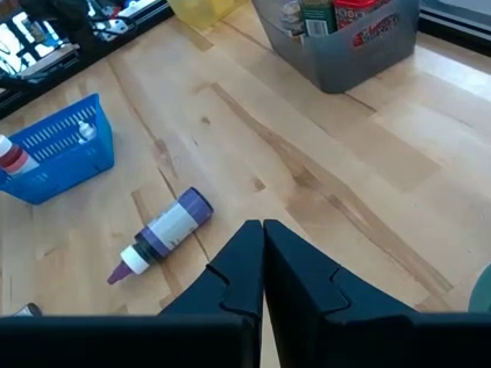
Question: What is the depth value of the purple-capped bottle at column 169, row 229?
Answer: 35.6 centimeters.

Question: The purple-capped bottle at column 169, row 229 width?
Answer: 3.4 centimeters.

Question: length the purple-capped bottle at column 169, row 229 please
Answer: 12.1 centimeters.

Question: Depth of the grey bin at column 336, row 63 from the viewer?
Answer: 40.3 centimeters.

